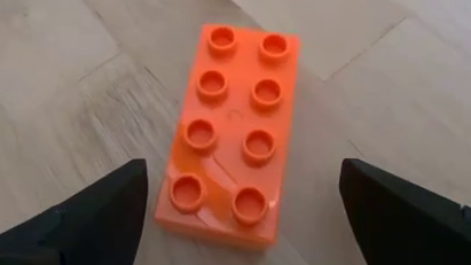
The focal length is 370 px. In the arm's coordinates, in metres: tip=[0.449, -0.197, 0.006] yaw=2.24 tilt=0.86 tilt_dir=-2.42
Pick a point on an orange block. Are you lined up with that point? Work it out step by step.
Orange block: pixel (218, 205)
Where the gripper would land, going straight down: (244, 172)
Gap right in the picture ~ -0.007 m
Gap up in the picture ~ -0.012 m
Picture right, in the arm's axes = (cos(yaw), sin(yaw)) = (cos(2.24), sin(2.24)) = (-0.620, 0.784)
Picture up, in the arm's axes = (-sin(yaw), cos(yaw)) = (-0.784, -0.620)
Move = gap right * picture right + gap up * picture up = -0.007 * (-0.620, 0.784) + (-0.012) * (-0.784, -0.620) = (0.014, 0.002) m
Target = tip + move = (0.449, -0.197) + (0.014, 0.002) = (0.463, -0.195) m
Length of the move = sqrt(0.014**2 + 0.002**2) = 0.014 m
Lined up (within 0.02 m)? 0.014 < 0.02, so yes
